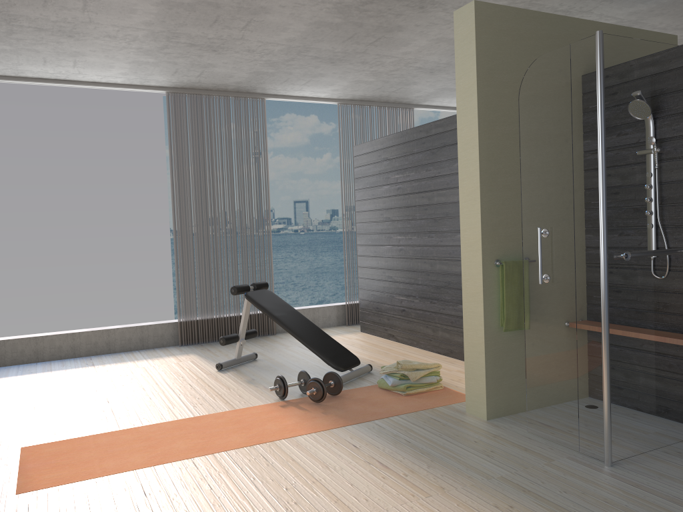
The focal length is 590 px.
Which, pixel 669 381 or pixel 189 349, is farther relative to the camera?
pixel 189 349

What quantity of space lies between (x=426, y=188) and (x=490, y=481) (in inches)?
128

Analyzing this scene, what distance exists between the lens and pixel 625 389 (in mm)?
2889

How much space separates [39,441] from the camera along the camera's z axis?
11.7 ft

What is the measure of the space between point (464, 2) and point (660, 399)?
9.47 ft

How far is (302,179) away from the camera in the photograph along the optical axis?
36029mm

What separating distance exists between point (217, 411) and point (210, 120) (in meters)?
3.60

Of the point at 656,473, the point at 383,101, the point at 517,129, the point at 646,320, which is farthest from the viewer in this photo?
the point at 383,101

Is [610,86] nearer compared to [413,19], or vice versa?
[610,86]

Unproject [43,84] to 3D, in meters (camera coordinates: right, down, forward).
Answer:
(-2.92, -1.68, 5.79)

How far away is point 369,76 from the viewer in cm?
612

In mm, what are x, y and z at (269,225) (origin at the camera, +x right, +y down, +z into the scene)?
(-835, -350, 6823)

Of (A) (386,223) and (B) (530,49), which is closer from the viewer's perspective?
(B) (530,49)

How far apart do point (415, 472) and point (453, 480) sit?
20cm

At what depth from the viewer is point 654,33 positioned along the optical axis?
13.8 feet

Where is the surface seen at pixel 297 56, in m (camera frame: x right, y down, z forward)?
(-0.40, -1.80, 5.32)

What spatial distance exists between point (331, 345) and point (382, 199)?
6.51ft

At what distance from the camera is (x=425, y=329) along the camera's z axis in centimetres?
568

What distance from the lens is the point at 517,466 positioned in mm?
2904

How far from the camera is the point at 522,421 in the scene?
3561mm

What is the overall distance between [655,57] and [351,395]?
2805 mm

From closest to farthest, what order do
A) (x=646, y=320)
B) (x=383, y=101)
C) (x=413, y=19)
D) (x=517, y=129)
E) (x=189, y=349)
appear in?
(x=646, y=320) → (x=517, y=129) → (x=413, y=19) → (x=189, y=349) → (x=383, y=101)

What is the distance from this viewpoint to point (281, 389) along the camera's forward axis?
4.19 metres
